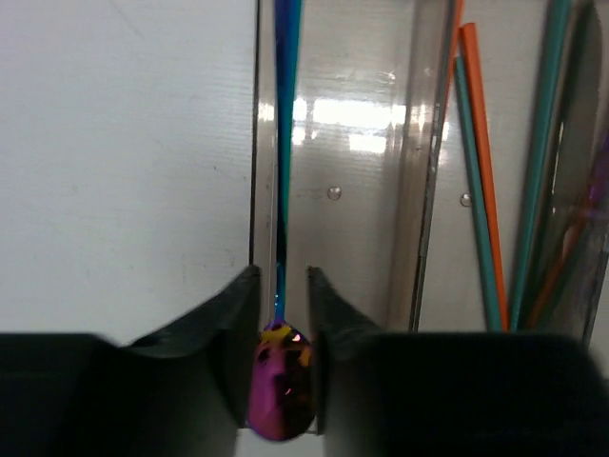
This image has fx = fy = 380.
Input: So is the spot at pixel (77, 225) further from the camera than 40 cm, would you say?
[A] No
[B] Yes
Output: A
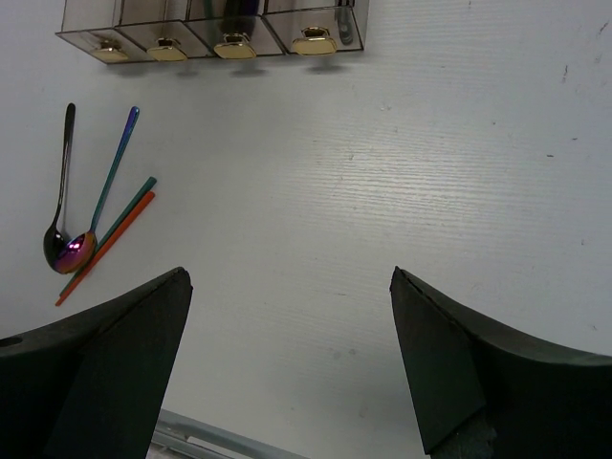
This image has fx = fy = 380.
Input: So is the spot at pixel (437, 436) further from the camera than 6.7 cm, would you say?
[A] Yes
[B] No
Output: A
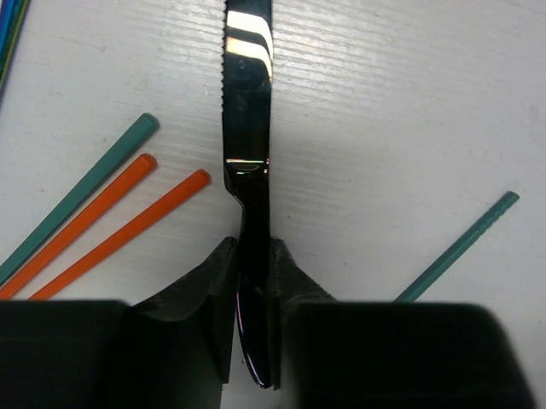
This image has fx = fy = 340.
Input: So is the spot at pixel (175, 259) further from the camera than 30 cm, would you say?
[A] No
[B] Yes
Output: A
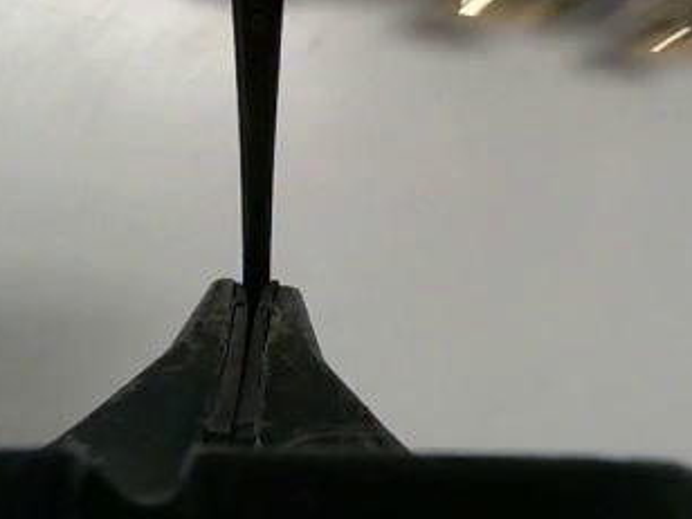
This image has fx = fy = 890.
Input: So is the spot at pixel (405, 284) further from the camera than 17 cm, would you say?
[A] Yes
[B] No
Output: A
